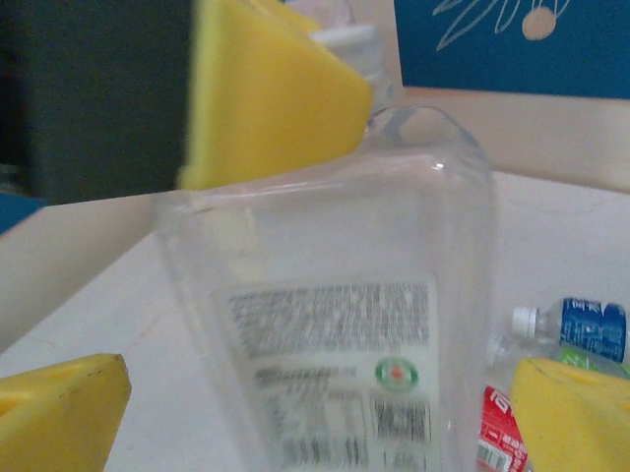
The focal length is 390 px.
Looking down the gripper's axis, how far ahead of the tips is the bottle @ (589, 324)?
approximately 20.4 centimetres
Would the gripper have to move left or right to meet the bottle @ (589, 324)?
right
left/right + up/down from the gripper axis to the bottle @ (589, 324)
right: 24.4 centimetres, down: 15.3 centimetres
